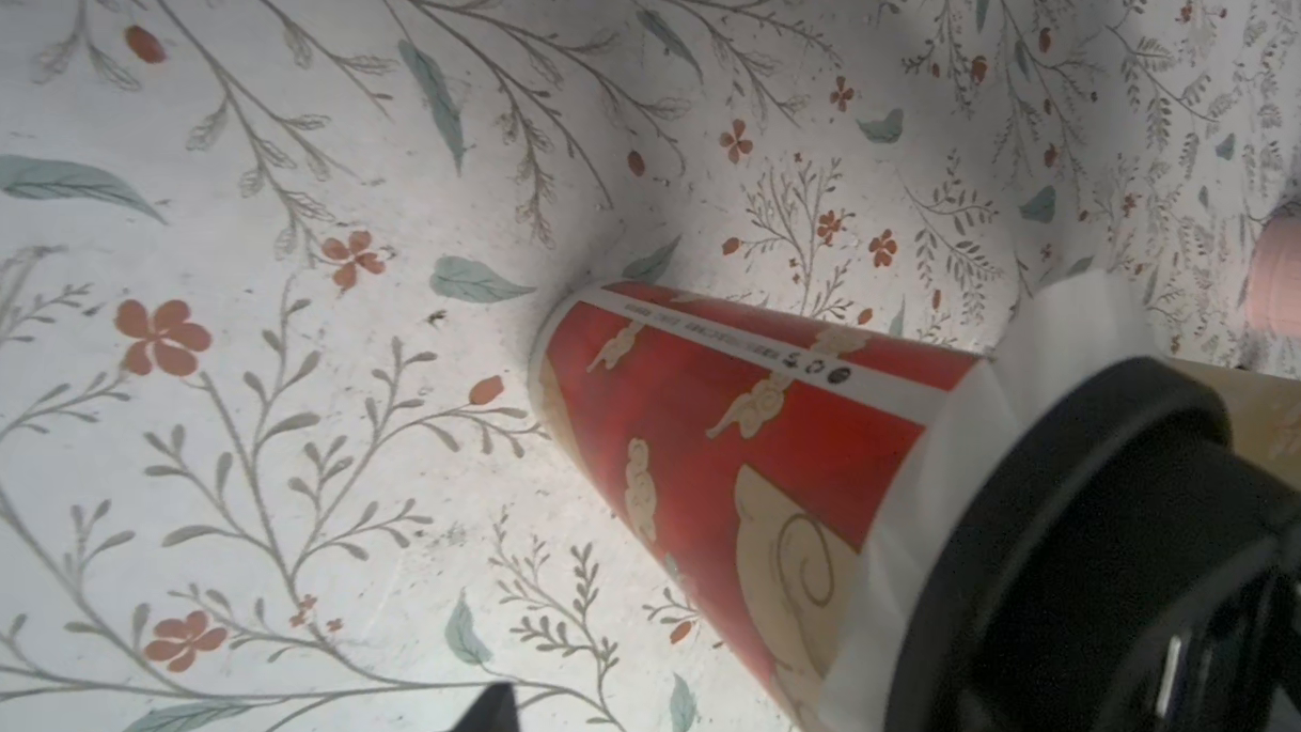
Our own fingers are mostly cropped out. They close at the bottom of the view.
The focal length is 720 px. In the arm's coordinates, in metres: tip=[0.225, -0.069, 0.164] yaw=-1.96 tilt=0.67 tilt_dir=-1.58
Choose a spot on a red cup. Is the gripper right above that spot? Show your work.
Red cup: pixel (743, 423)
Going straight down, the gripper lands at: (422, 387)
Gap right in the picture ≈ 0.037 m
Gap up in the picture ≈ 0.016 m, after correcting for the viewing angle (in raw pixels, the point is below the landing spot)
Picture right, in the arm's axes = (cos(yaw), sin(yaw)) = (cos(-1.96), sin(-1.96)) = (-0.379, -0.925)
Picture up, in the arm's axes = (-sin(yaw), cos(yaw)) = (0.925, -0.379)
Move = gap right × picture right + gap up × picture up = 0.037 × (-0.379, -0.925) + 0.016 × (0.925, -0.379) = (0.001, -0.040) m
Target = tip + move = (0.225, -0.069) + (0.001, -0.040) = (0.226, -0.109) m
Distance to move = √(0.001² + (-0.040)²) = 0.040 m
Lined up (within 0.02 m)? 0.040 ≥ 0.02, so no
